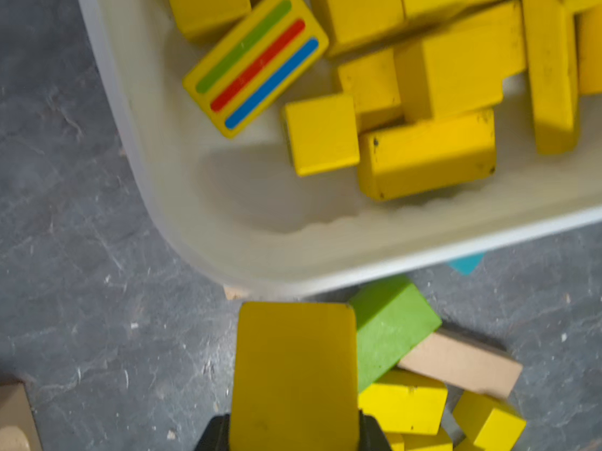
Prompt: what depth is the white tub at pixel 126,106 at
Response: 4.5 inches

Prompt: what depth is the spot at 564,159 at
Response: 7.0 inches

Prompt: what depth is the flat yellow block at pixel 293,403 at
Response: 3.4 inches

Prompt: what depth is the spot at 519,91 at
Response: 7.5 inches

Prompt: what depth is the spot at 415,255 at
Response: 5.3 inches

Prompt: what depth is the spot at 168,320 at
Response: 7.6 inches

